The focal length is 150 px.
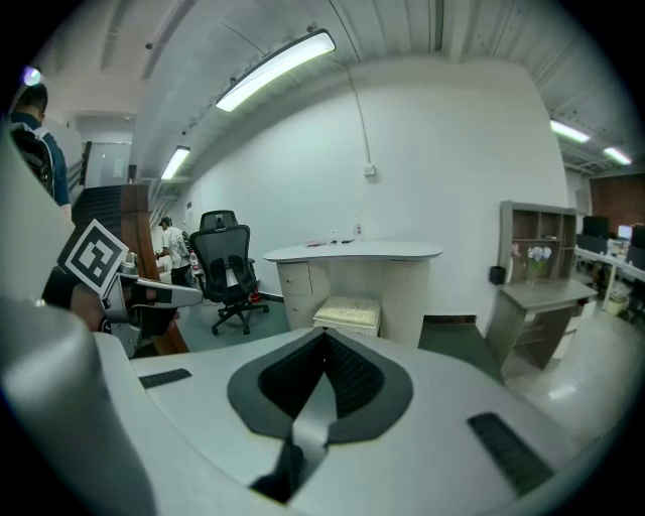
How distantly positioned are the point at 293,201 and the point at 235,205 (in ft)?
3.164

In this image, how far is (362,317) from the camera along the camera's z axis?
29.92 inches

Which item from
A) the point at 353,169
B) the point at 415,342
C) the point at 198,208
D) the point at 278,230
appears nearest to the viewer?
the point at 415,342

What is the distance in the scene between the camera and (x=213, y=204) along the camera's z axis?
6.718 feet

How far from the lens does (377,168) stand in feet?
3.541

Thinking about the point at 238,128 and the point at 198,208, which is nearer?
the point at 238,128

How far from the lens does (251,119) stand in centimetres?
147.5

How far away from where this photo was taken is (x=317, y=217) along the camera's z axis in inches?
53.53

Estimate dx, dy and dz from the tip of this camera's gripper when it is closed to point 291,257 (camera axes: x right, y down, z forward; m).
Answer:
(-0.185, -0.033, 0.803)

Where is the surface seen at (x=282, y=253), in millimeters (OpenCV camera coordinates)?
(-297, -6, 1088)

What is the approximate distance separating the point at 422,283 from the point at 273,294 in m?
1.641

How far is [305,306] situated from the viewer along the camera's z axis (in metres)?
1.011

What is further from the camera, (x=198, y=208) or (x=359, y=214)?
(x=198, y=208)

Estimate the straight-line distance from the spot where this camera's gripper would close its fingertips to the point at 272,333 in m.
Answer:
1.427

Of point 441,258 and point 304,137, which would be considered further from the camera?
point 304,137

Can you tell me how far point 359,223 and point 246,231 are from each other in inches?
38.45

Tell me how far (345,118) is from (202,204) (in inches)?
103.71

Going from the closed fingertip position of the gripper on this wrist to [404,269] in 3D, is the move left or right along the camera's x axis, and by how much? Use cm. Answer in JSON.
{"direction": "right", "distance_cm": 43.1}

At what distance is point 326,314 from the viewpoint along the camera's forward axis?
0.827 metres

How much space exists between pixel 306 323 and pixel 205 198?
104.50 inches

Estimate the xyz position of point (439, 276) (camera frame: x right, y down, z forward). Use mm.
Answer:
(935, 180, 1041)

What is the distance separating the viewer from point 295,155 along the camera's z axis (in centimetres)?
133.4

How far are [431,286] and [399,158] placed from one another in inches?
41.59

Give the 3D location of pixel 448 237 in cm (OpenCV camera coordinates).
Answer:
(95.2, -12.8, 95.9)

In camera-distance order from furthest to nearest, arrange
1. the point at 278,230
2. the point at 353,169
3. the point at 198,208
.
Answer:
the point at 198,208 > the point at 278,230 > the point at 353,169

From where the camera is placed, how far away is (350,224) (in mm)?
1254

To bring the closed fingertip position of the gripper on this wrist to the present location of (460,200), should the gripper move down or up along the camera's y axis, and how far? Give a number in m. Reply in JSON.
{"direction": "up", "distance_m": 0.456}
